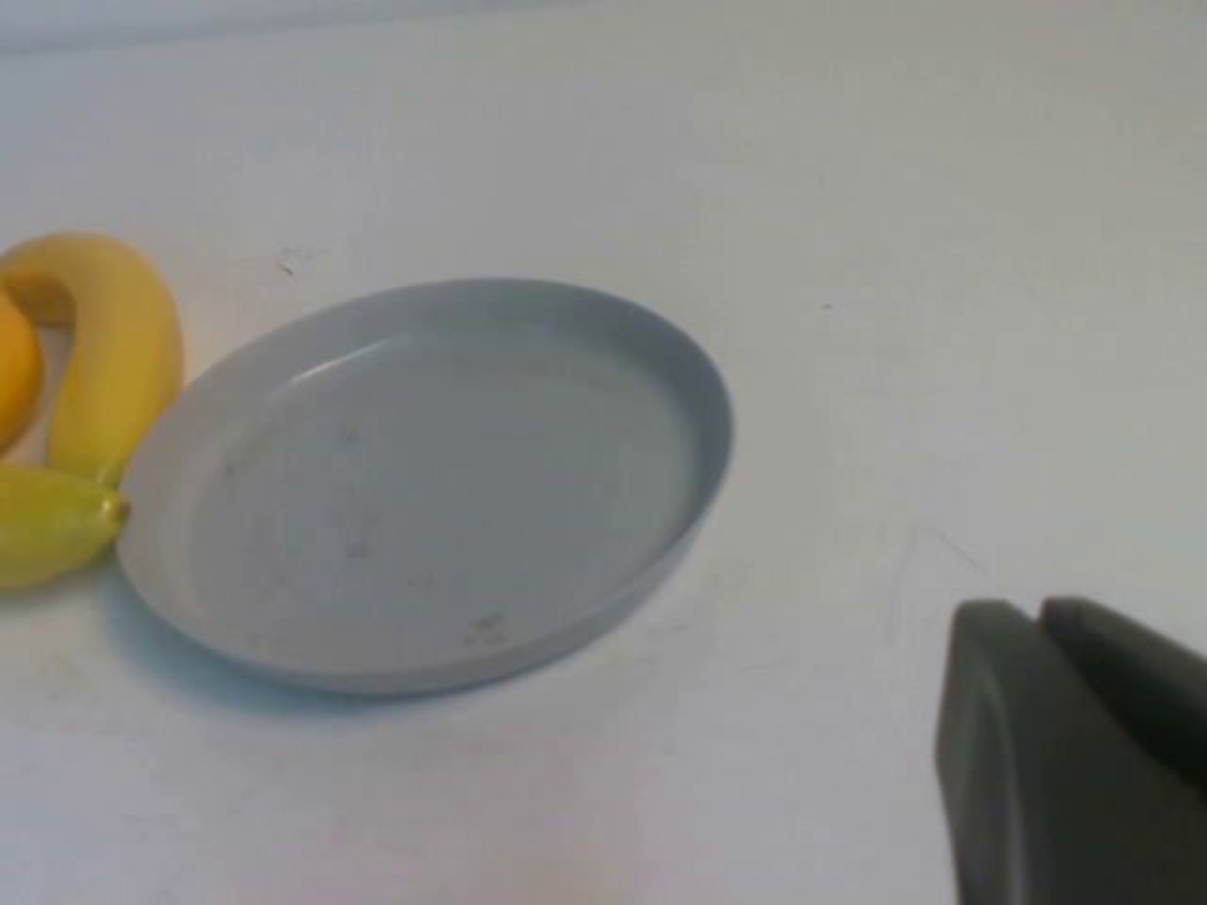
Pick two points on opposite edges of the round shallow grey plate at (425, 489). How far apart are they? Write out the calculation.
Physical size ≈ 18.7 cm
Edge pixels: (120, 549), (730, 427)
Size in pixels = √((730 − 120)² + (549 − 427)²) = 622 px
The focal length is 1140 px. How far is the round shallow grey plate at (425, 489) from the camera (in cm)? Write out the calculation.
Depth = focal length × physical size ÷ size in pixels = 1140 × 18.7 ÷ 622 = 34.3 cm
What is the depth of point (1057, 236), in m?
0.447
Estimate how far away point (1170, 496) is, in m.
0.330
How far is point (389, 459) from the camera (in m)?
0.376
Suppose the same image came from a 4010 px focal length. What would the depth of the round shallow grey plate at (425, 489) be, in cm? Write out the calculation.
Depth = focal length × physical size ÷ size in pixels = 4010 × 18.7 ÷ 622 = 120.6 cm
